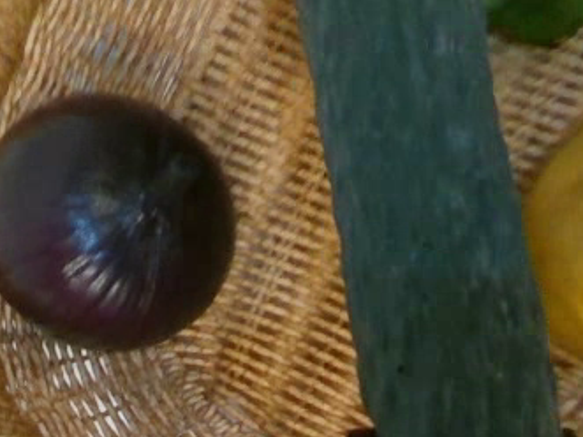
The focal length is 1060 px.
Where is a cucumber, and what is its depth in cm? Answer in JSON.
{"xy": [441, 293], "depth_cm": 15.7}
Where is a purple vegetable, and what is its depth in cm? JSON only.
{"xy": [104, 205], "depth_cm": 30.8}
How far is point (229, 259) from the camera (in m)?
0.34
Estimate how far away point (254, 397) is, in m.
0.36
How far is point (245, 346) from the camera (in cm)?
36.7
